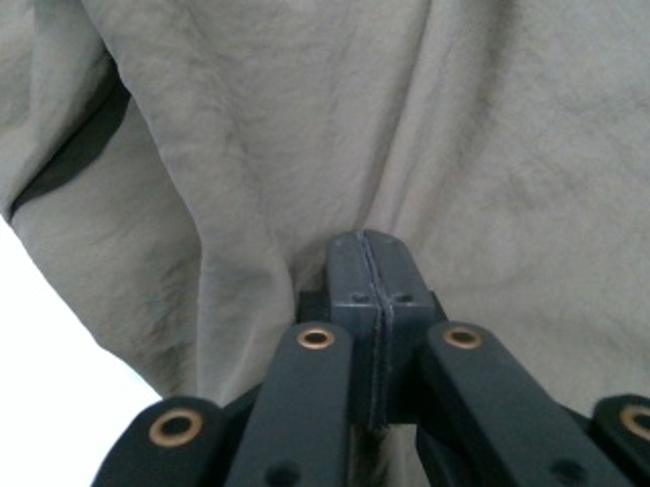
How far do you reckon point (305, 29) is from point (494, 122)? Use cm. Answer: 5.5
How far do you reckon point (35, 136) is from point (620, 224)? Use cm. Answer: 14.6
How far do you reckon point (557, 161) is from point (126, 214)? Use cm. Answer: 11.0
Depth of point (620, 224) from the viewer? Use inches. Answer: 4.7
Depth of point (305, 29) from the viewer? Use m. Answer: 0.108
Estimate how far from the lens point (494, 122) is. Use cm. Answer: 11.9
